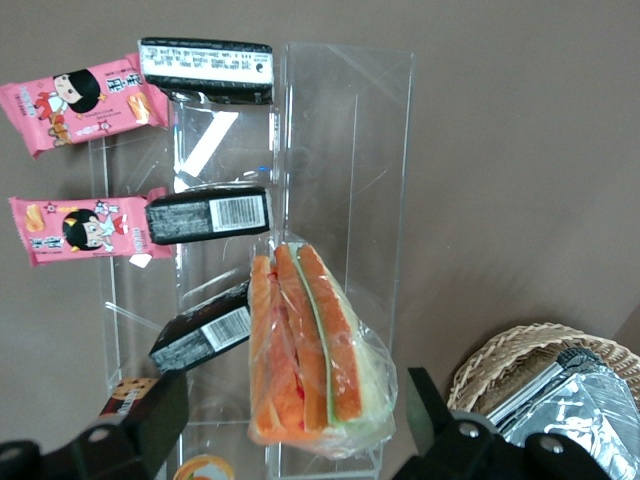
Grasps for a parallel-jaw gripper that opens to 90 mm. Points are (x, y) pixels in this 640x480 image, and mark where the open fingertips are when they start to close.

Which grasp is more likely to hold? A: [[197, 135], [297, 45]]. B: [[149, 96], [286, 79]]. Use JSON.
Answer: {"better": "B", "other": "slips"}

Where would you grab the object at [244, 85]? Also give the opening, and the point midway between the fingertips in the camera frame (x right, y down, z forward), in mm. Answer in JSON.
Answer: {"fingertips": [[215, 34], [217, 120]], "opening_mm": 53, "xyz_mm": [-70, -106, 250]}

